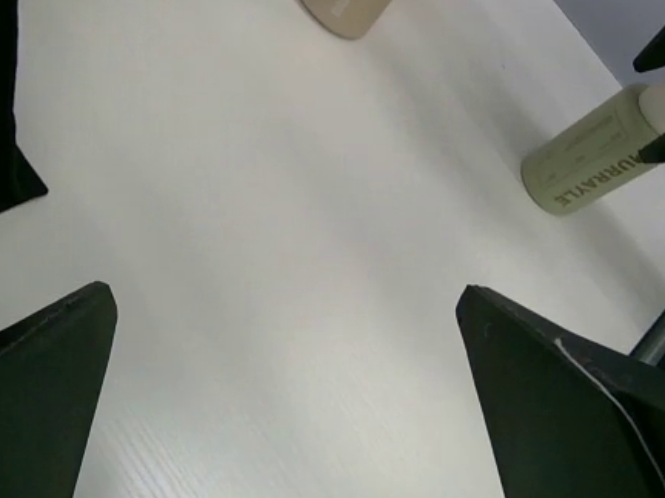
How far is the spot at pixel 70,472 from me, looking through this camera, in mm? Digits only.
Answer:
120
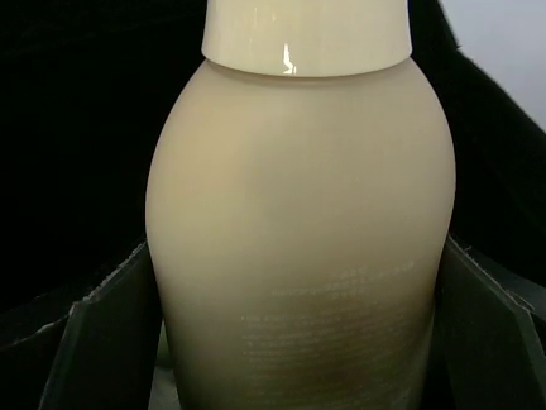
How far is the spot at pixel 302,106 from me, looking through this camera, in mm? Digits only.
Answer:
90
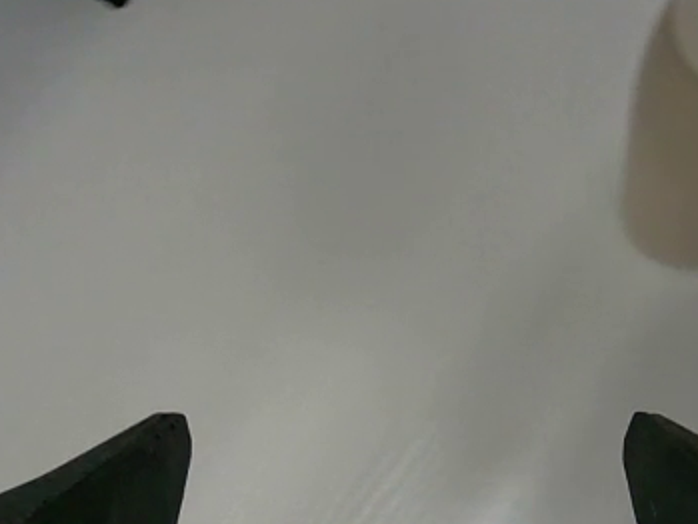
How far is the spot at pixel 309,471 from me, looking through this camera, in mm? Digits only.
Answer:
366
